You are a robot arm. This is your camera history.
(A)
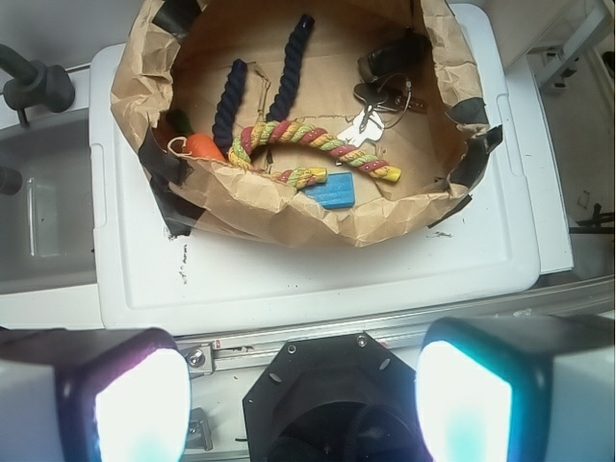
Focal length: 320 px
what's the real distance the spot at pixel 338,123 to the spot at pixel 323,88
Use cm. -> 3.9
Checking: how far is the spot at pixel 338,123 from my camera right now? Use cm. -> 30.5
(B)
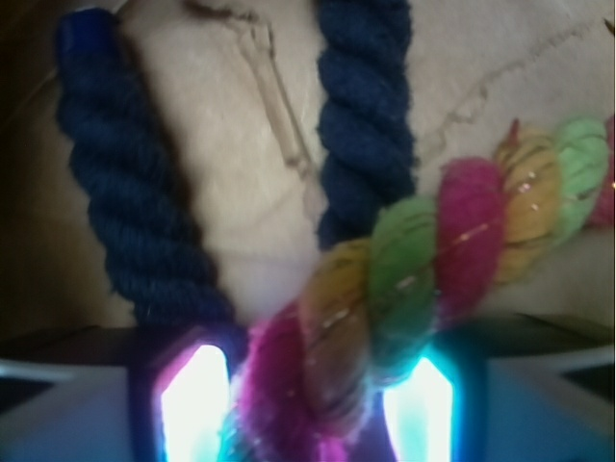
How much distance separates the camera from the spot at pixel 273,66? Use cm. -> 8.1
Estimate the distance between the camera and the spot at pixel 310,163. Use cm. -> 8.2
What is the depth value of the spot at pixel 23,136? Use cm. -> 8.7
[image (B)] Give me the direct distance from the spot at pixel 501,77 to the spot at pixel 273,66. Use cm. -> 5.9
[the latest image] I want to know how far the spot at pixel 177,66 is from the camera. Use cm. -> 8.3
